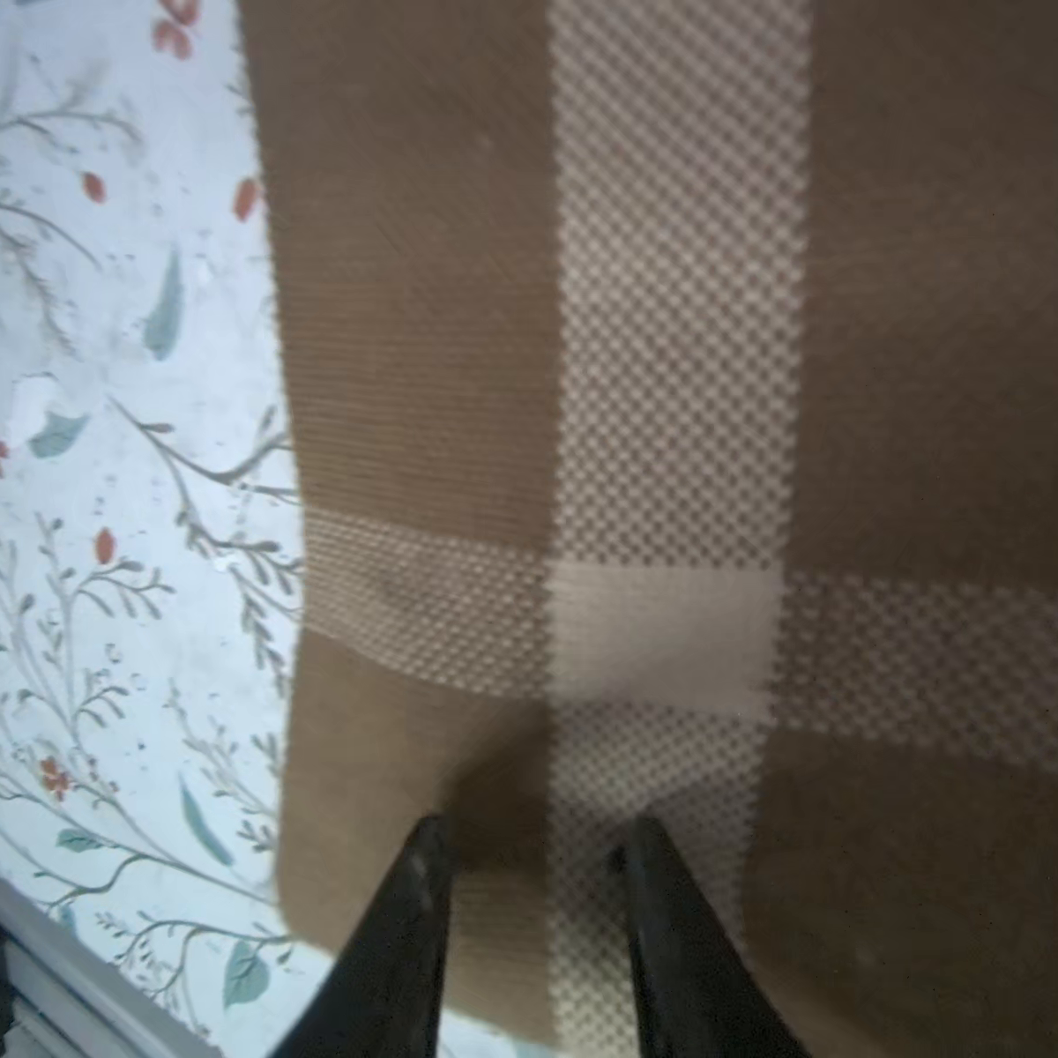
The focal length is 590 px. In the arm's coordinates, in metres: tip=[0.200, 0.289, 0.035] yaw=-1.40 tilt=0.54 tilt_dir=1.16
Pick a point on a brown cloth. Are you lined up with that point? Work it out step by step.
Brown cloth: at (841, 346)
Spot straight below the gripper: (563, 823)
Error right in the image ≈ 0.037 m
Error up in the image ≈ 0.074 m
Image right, in the arm's axes = (cos(yaw), sin(yaw)) = (cos(-1.40), sin(-1.40)) = (0.170, -0.985)
Image up, in the arm's axes = (-sin(yaw), cos(yaw)) = (0.985, 0.170)
Move = error right * image right + error up * image up = 0.037 * (0.170, -0.985) + 0.074 * (0.985, 0.170) = (0.079, -0.024) m
Goal = tip + move = (0.200, 0.289) + (0.079, -0.024) = (0.279, 0.265) m
Distance to move = sqrt(0.079^2 + (-0.024)^2) = 0.083 m
Lined up (within 0.02 m)? 0.083 >= 0.02, so no
